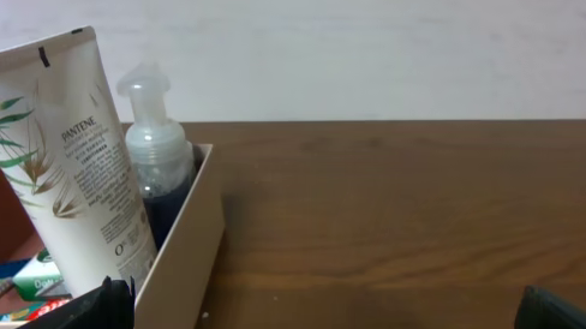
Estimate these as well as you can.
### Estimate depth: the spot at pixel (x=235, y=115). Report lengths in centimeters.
61.0 cm.

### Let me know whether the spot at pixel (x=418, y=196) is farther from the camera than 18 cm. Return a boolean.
True

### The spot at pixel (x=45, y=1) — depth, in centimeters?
54.9 cm.

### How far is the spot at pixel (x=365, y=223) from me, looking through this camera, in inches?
15.4 in.

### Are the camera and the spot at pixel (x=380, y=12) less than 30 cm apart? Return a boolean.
False

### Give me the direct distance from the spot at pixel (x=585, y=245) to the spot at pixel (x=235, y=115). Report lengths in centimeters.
47.5 cm.

